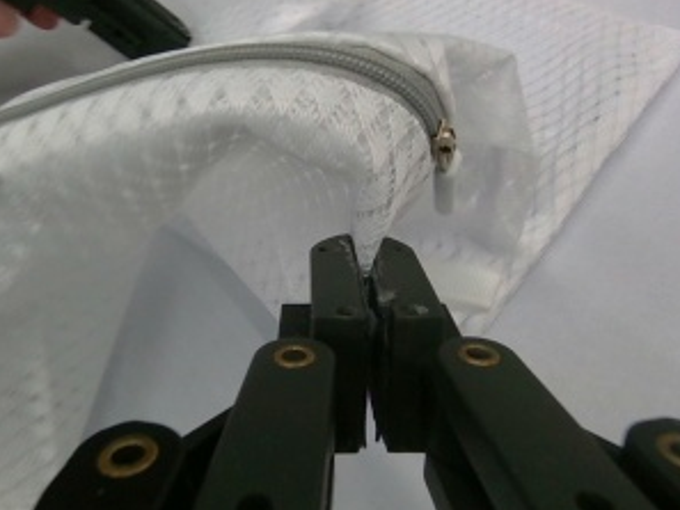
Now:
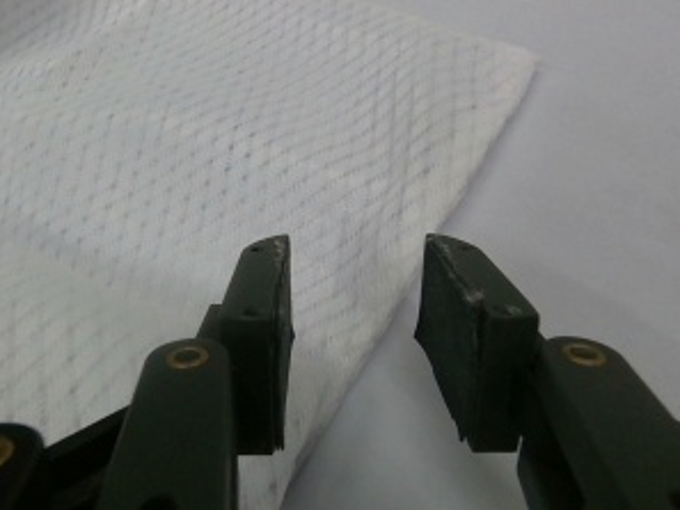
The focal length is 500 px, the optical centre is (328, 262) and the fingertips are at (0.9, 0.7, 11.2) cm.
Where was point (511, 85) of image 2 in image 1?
[667, 61]
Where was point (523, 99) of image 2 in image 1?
[672, 77]
